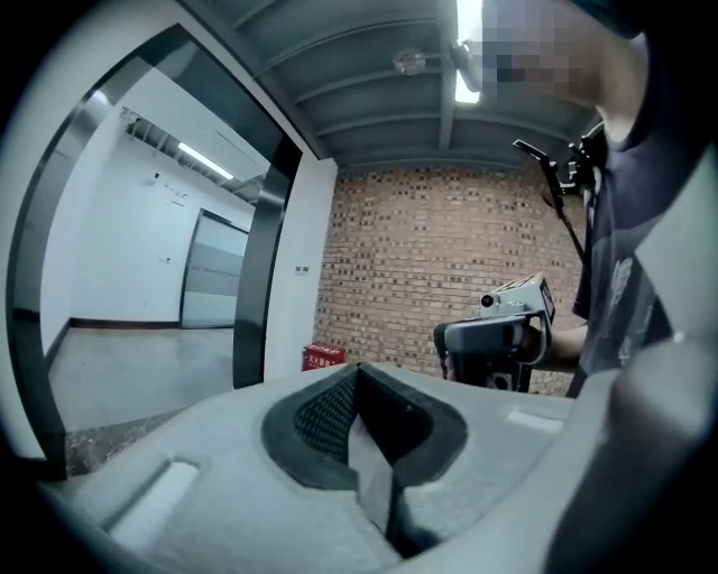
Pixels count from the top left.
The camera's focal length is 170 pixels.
Seen from the camera, point column 233, row 355 lies at a depth of 1.40 m.
In this image, the depth of point column 429, row 246 is roughly 1.53 m.
As for point column 467, row 278 and point column 314, row 326, the farther away is point column 314, row 326.
Point column 231, row 211 has a depth from the camera of 3.46 m.
From the lens, point column 402, row 200 is about 1.67 m away.
Point column 217, row 312 appears at a camera distance of 3.36 m.
